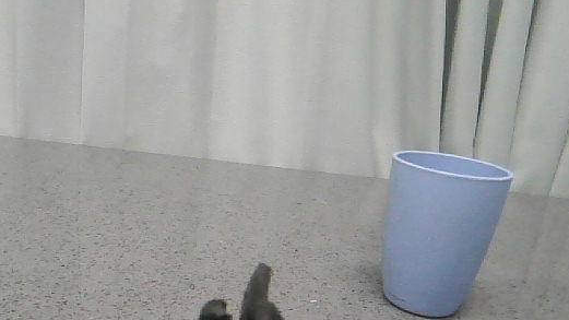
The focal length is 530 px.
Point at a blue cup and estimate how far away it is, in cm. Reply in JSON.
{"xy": [447, 198], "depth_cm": 33.9}
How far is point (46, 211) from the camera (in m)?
0.495
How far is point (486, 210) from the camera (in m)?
0.343
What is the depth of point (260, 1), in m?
0.711
